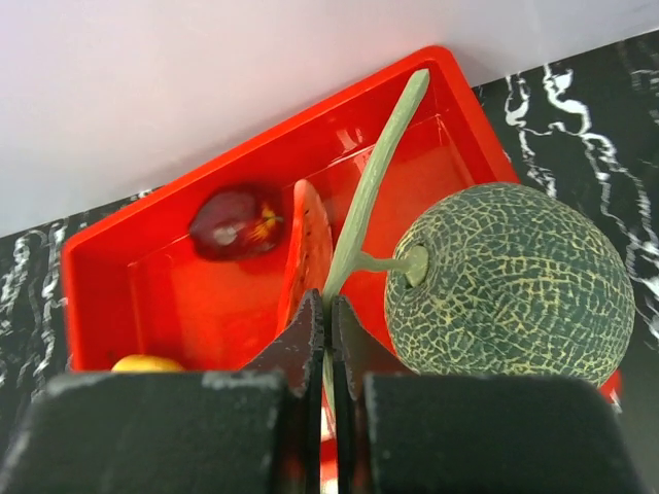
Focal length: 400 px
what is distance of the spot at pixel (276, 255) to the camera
It's roughly 0.423 m from the lens.
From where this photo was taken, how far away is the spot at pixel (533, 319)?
Approximately 0.148 m.
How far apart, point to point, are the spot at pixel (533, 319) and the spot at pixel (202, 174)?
It's about 0.323 m.
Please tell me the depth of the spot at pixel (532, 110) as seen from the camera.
Around 0.367 m.
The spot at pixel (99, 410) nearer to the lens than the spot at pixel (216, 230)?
Yes
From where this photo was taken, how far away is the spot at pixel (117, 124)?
Around 0.389 m.
